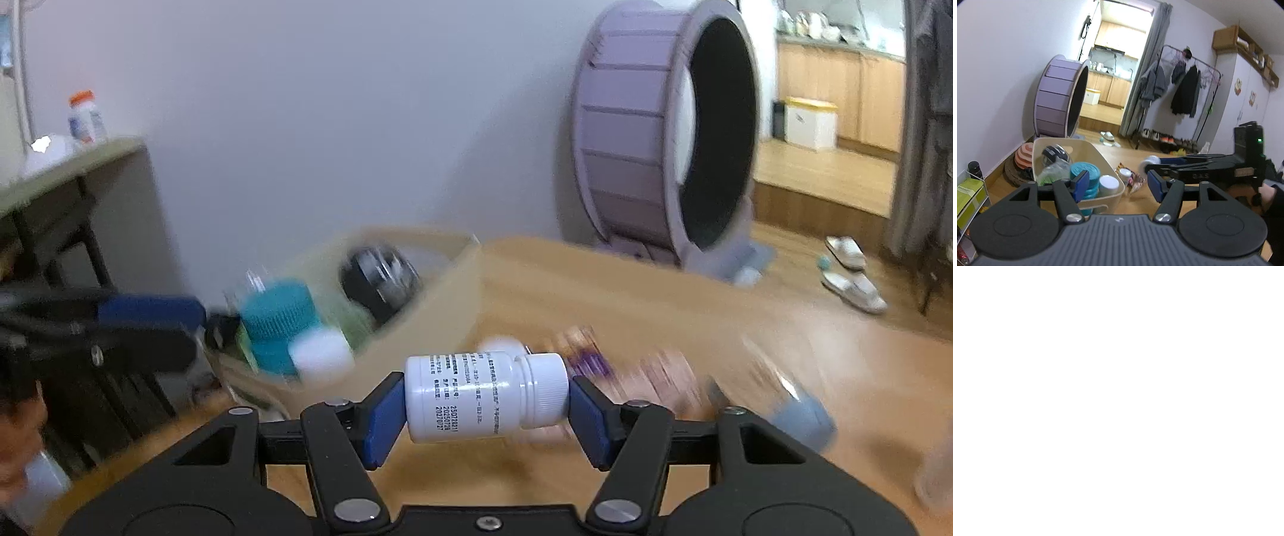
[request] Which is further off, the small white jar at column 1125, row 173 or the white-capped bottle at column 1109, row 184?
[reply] The small white jar
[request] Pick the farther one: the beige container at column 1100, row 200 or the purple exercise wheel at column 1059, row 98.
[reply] The purple exercise wheel
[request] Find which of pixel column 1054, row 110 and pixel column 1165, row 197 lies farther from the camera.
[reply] Pixel column 1054, row 110
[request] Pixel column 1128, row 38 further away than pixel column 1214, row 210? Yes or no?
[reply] Yes
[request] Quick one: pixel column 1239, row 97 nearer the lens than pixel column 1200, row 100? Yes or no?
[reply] Yes
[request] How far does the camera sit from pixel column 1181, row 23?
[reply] Around 171.7 centimetres
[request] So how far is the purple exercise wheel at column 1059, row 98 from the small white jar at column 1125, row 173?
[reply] Around 86.6 centimetres
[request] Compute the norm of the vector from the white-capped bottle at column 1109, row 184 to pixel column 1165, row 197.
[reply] Around 15.0 centimetres
